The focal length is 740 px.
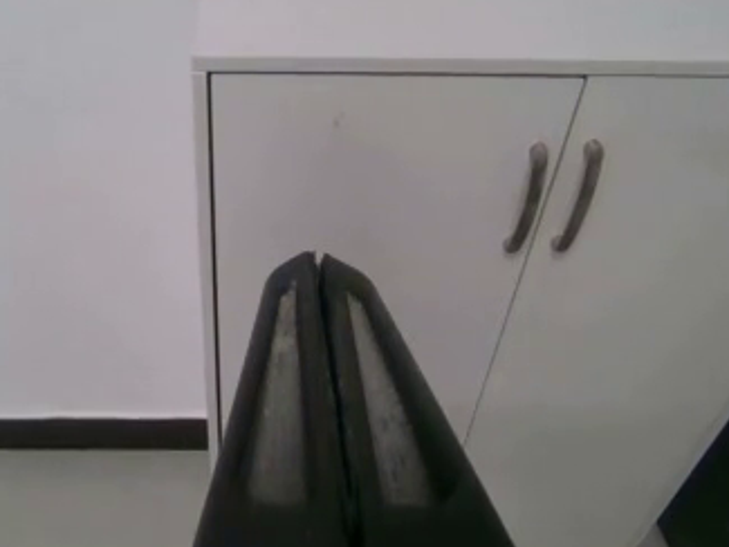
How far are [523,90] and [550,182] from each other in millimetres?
87

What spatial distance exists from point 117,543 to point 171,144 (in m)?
0.618

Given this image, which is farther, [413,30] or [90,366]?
[90,366]

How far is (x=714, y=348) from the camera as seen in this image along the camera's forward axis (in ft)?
2.495

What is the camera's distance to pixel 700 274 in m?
0.690

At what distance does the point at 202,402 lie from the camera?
1141mm

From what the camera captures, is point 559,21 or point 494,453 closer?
point 559,21

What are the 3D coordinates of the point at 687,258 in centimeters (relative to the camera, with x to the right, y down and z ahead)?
(27.2, -1.1, 67.5)

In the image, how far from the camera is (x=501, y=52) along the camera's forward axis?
0.527m

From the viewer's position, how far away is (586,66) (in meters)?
0.538

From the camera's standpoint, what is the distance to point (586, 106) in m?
0.558

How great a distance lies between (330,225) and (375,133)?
0.273 ft

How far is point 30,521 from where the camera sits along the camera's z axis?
1057 millimetres

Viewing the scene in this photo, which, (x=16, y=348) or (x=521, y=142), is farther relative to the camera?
(x=16, y=348)

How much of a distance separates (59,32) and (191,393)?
580 millimetres

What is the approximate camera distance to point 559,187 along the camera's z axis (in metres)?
0.600

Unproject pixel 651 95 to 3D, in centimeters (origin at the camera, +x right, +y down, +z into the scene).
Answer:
(20.0, -12.6, 56.4)
